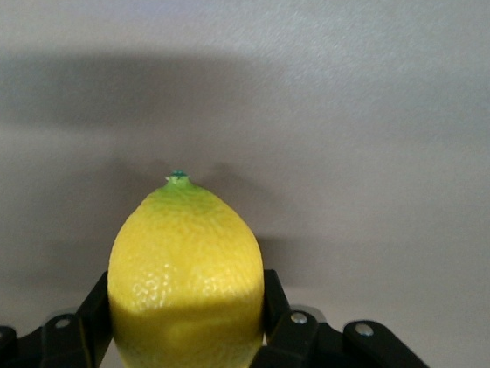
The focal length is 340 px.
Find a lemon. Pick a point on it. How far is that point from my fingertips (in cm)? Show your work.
Where the fingertips would meet: pixel (190, 282), depth ≈ 16.4 cm
Lemon: pixel (186, 267), depth ≈ 10.8 cm
Ahead = object depth − fingertip depth = 10.8 − 16.4 = -5.6 cm
Right of the fingertips ≈ 0.2 cm
Down from the fingertips ≈ -2.5 cm
Total distance = √(ahead² + right² + down²) = √((-5.6)² + 0.2² + (-2.5)²) = 6.1 cm
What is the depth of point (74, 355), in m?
0.09
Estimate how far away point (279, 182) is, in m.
0.15
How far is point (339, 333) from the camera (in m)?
0.11
